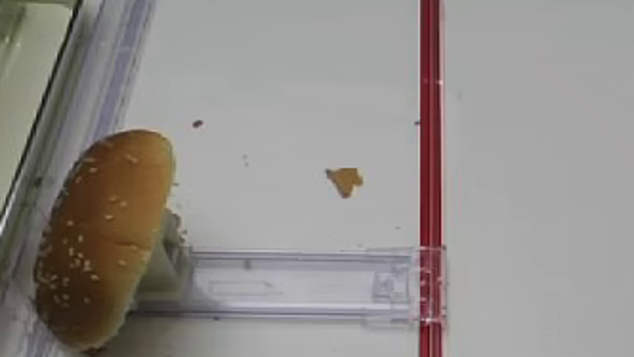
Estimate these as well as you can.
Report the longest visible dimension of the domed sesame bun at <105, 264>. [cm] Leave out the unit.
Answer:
8.4
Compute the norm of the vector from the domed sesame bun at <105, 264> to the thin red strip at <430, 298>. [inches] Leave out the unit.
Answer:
5.6
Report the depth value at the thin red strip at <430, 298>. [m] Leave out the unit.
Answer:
0.407
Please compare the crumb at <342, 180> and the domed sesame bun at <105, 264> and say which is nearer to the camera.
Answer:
domed sesame bun
